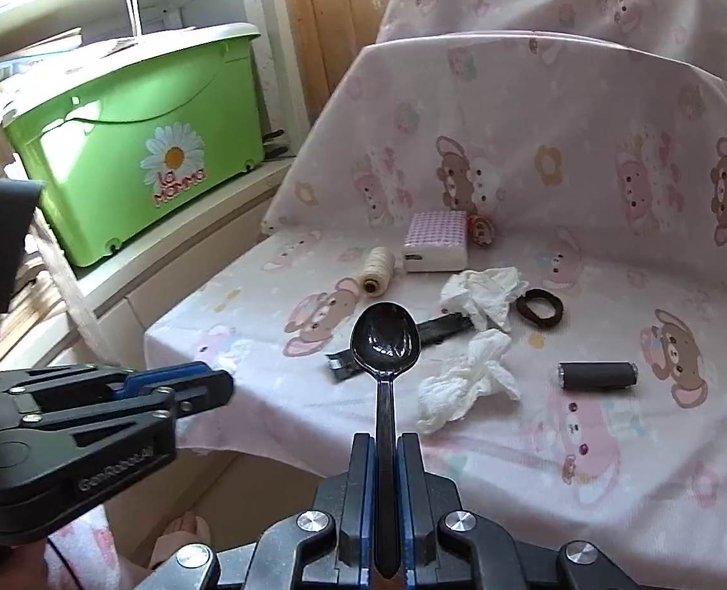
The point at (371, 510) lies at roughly 7.7 cm from the camera.
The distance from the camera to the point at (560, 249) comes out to 32.8 cm.
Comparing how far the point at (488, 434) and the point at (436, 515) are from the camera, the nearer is the point at (436, 515).
